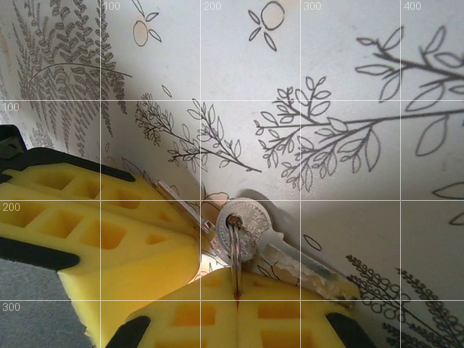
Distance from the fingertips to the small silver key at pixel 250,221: 26 millimeters.
